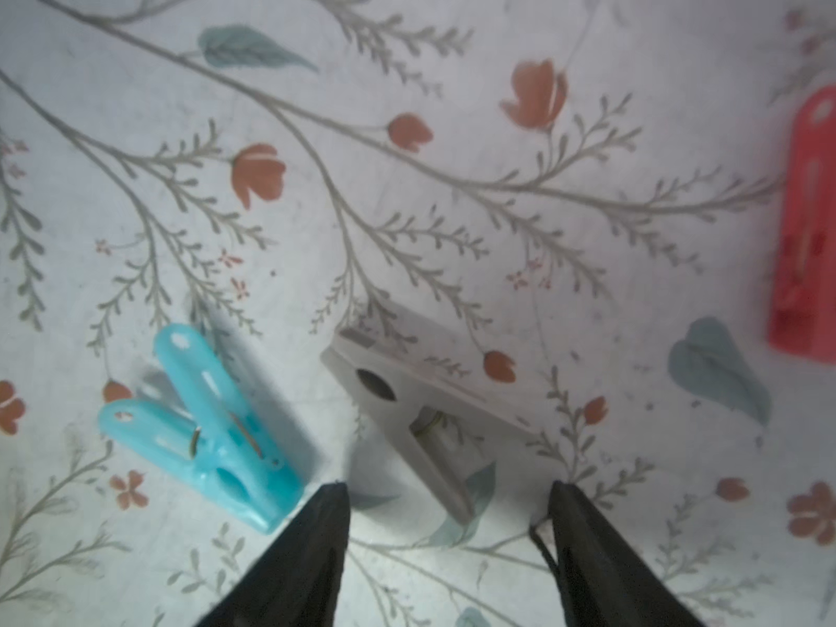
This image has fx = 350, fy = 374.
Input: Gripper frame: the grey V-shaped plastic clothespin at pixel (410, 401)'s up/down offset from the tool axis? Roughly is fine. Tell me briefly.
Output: I'd say 31 millimetres up.
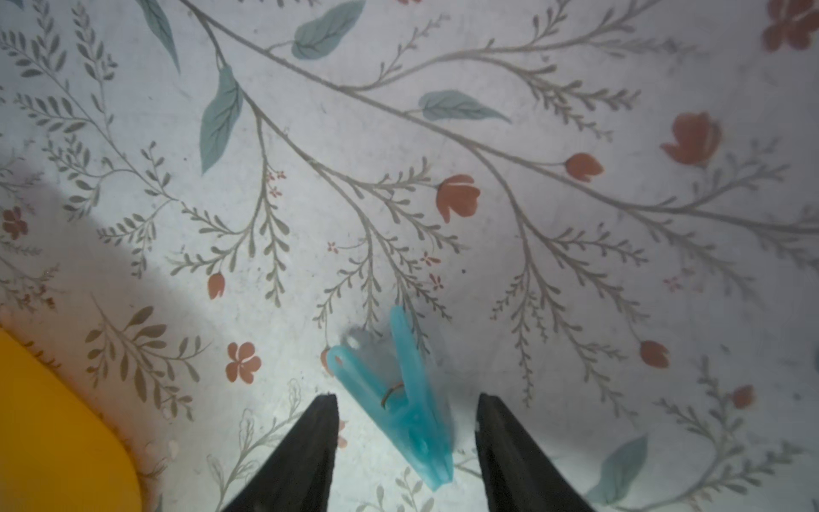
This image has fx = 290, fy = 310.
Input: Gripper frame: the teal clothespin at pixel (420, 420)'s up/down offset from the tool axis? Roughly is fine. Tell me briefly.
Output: I'd say 6 millimetres down.
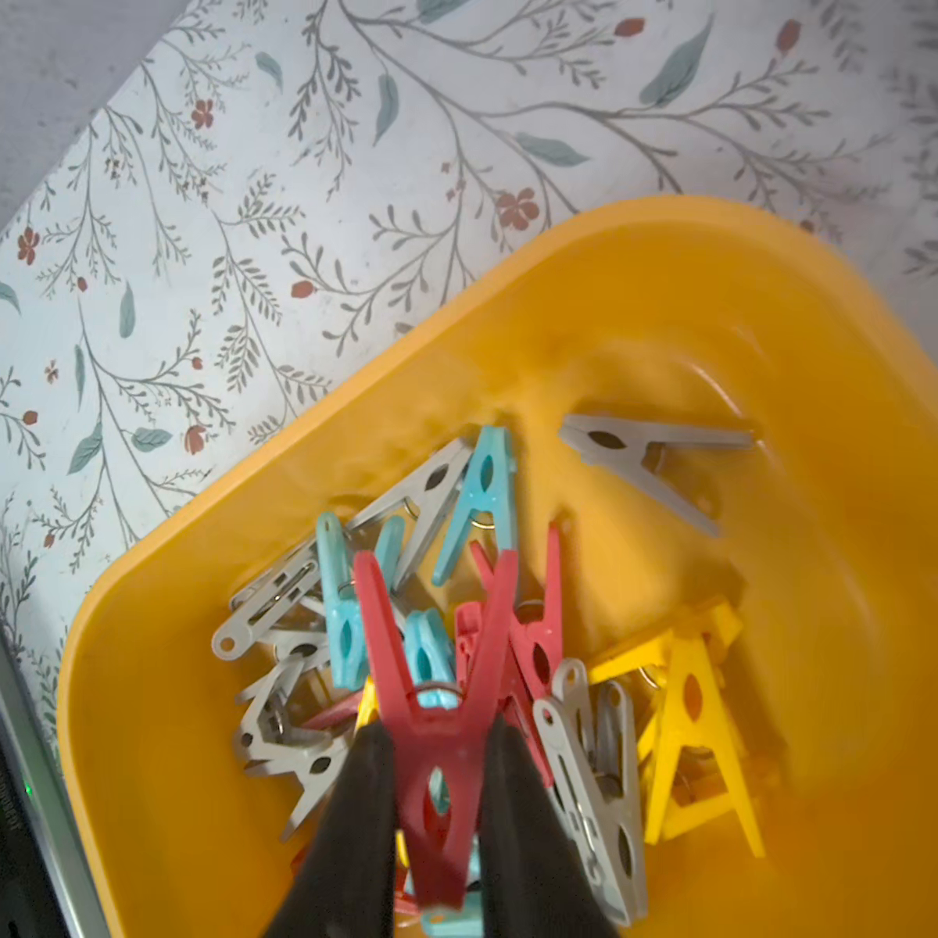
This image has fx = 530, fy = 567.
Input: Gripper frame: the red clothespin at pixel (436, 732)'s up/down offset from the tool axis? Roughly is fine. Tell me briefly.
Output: I'd say 11 millimetres up.
